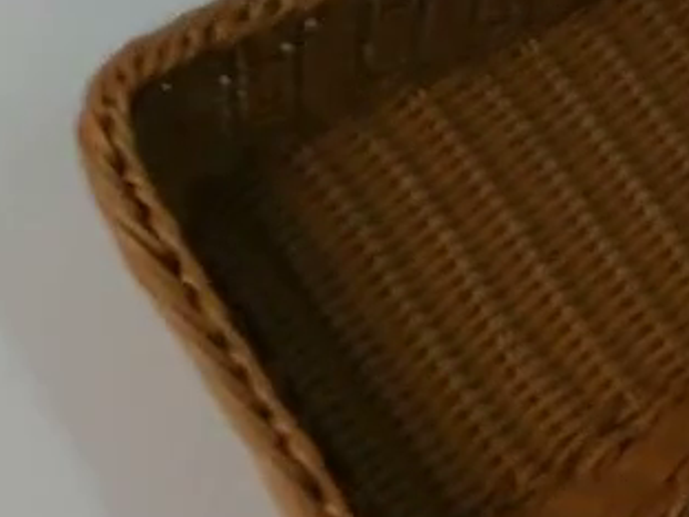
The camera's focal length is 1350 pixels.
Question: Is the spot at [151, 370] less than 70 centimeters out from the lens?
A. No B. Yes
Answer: B

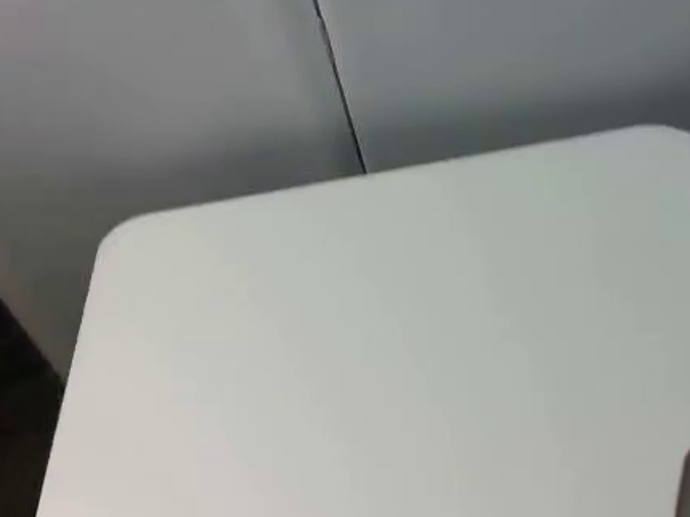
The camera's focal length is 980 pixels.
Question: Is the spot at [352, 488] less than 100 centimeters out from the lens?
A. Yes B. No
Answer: A

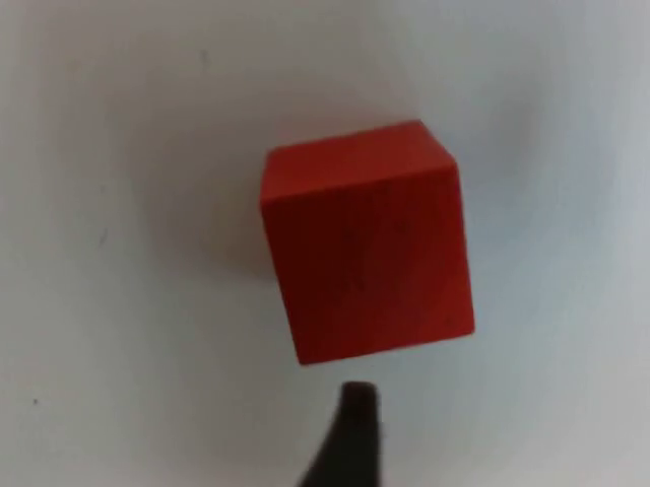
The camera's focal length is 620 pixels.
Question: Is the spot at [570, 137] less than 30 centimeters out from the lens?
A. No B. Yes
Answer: B

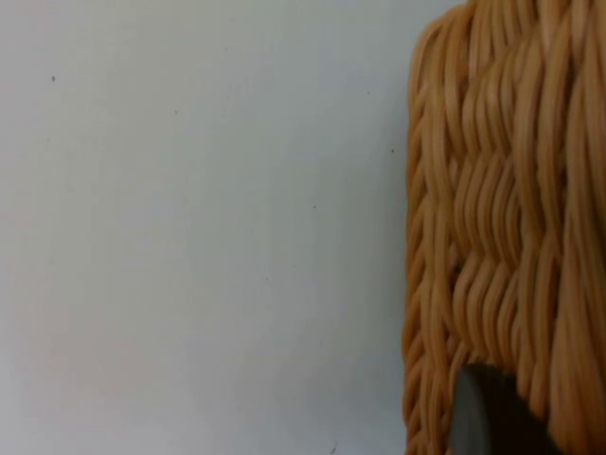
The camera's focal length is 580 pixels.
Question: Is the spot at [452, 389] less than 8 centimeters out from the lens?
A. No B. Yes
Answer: A

